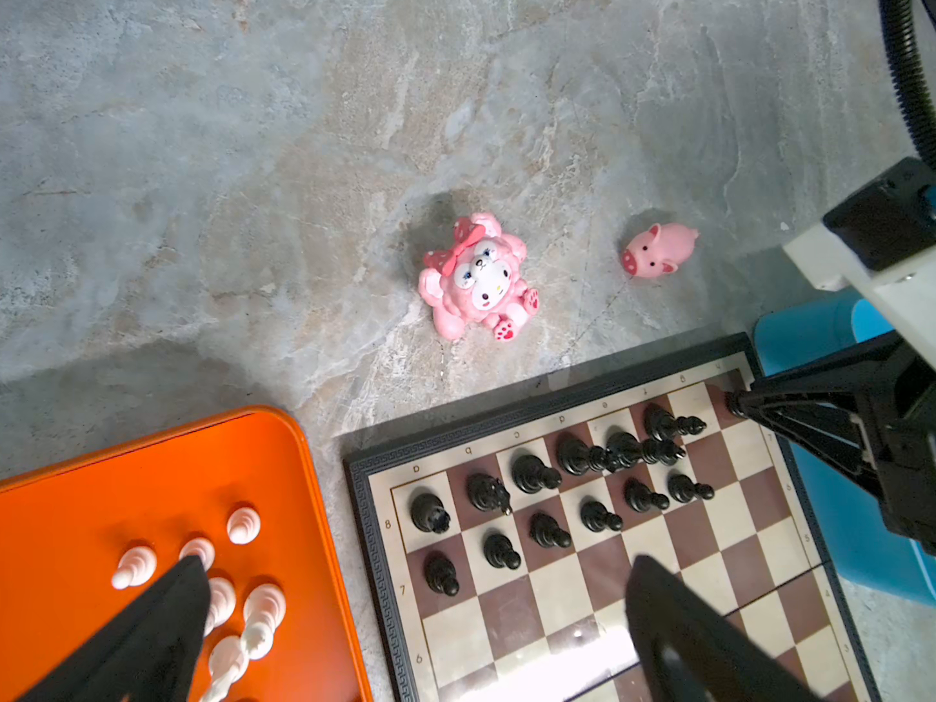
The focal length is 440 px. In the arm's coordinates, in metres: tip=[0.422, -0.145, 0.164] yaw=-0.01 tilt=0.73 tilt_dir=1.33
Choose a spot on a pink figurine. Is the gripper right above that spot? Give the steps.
Pink figurine: pixel (475, 277)
Going straight down, the gripper lands at: (358, 496)
Error right in the image ≈ 0.059 m
Error up in the image ≈ 0.108 m
Image right, in the arm's axes = (cos(yaw), sin(yaw)) = (cos(-0.01), sin(-0.01)) = (1.000, -0.010)
Image up, in the arm's axes = (-sin(yaw), cos(yaw)) = (0.010, 1.000)
Move = error right × image right + error up × image up = 0.059 × (1.000, -0.010) + 0.108 × (0.010, 1.000) = (0.060, 0.107) m
New position = tip + move = (0.422, -0.145) + (0.060, 0.107) = (0.482, -0.038) m
Length of the move = √(0.060² + 0.107²) = 0.123 m
Lined up (within 0.02 m)? 0.123 ≥ 0.02, so no
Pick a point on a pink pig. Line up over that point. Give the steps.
Pink pig: pixel (658, 249)
Going straight down, the gripper lands at: (358, 496)
Error right in the image ≈ 0.194 m
Error up in the image ≈ 0.141 m
Image right, in the arm's axes = (cos(yaw), sin(yaw)) = (cos(-0.01), sin(-0.01)) = (1.000, -0.010)
Image up, in the arm's axes = (-sin(yaw), cos(yaw)) = (0.010, 1.000)
Move = error right × image right + error up × image up = 0.194 × (1.000, -0.010) + 0.141 × (0.010, 1.000) = (0.195, 0.139) m
New position = tip + move = (0.422, -0.145) + (0.195, 0.139) = (0.617, -0.006) m
Length of the move = √(0.195² + 0.139²) = 0.239 m
Lined up before moving (within 0.02 m)? 0.239 ≥ 0.02, so no
